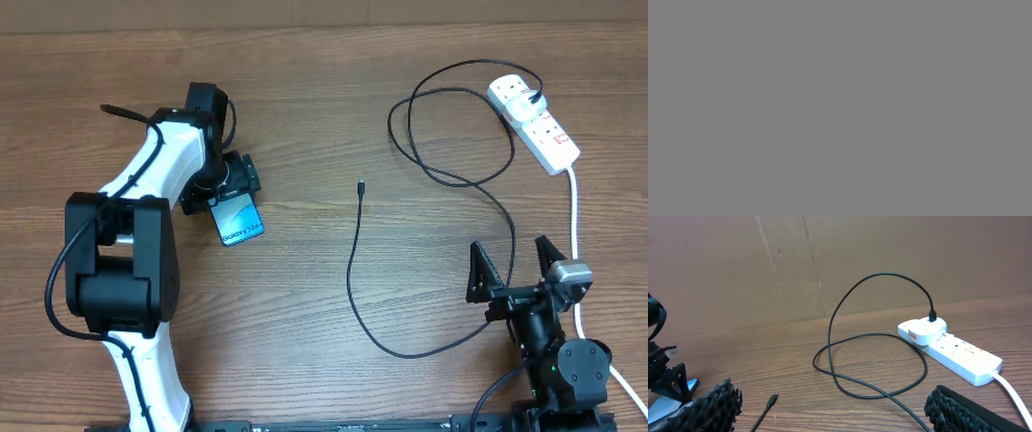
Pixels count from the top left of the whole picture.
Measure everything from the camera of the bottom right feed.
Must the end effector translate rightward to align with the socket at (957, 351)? yes
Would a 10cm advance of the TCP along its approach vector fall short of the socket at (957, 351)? yes
